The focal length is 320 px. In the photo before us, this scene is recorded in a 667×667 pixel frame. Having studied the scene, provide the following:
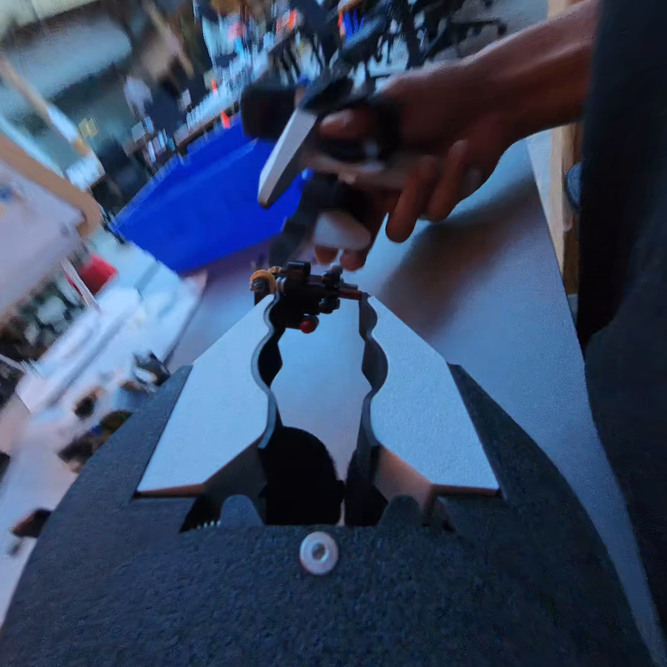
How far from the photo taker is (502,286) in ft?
0.671

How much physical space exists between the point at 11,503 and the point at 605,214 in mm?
532

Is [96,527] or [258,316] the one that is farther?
[258,316]

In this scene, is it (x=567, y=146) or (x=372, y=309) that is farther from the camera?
(x=567, y=146)

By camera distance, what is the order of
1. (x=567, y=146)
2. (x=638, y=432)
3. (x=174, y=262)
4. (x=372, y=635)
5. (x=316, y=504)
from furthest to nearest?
(x=567, y=146), (x=174, y=262), (x=316, y=504), (x=638, y=432), (x=372, y=635)

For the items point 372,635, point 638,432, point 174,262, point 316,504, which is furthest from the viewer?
point 174,262

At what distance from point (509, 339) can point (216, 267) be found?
1.261 feet

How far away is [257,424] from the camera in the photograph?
0.075 m

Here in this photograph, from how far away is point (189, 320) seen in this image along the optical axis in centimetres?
38.3

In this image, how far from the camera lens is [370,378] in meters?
0.111

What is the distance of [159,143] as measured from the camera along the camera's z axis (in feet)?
8.676

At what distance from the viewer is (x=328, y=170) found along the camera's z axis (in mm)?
178

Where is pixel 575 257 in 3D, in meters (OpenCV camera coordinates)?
(0.567, -0.181, 0.763)

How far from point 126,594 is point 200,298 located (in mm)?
397

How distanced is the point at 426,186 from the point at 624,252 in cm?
12.0

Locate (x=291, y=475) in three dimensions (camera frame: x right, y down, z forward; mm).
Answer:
(-25, 82, 183)

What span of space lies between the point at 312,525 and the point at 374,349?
0.121m

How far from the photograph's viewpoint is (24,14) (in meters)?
4.441

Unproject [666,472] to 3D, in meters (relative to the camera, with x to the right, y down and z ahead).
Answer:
(0.103, 0.043, 0.101)

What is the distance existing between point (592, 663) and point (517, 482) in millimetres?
27

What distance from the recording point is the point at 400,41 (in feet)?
11.388

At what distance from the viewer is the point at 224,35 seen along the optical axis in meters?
3.711

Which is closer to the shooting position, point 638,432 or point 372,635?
point 372,635
